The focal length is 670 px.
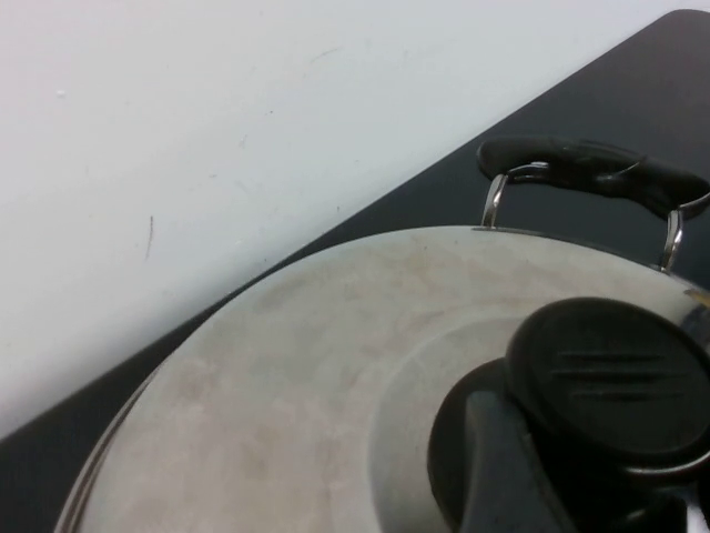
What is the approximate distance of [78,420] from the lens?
0.374m

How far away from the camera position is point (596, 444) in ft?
0.366

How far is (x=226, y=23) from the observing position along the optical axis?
0.347 m

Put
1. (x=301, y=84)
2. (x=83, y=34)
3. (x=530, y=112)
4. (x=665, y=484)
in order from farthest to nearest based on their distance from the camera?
(x=530, y=112), (x=301, y=84), (x=83, y=34), (x=665, y=484)

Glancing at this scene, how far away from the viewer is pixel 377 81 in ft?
1.466

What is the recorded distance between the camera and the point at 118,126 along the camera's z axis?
0.335 metres

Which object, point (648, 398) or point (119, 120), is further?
point (119, 120)

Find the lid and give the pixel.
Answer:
(312, 379)

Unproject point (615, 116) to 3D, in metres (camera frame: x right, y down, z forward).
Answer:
(0.235, -0.142, 0.600)

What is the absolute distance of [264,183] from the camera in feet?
1.388

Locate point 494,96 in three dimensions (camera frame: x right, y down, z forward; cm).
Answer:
(11.8, -14.8, 55.4)

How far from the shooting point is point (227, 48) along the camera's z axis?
354 mm

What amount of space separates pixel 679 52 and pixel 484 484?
0.748 m

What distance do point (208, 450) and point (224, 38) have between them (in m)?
0.252

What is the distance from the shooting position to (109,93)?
1.060ft

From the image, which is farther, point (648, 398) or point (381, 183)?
point (381, 183)

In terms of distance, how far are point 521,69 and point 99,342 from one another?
0.395 m
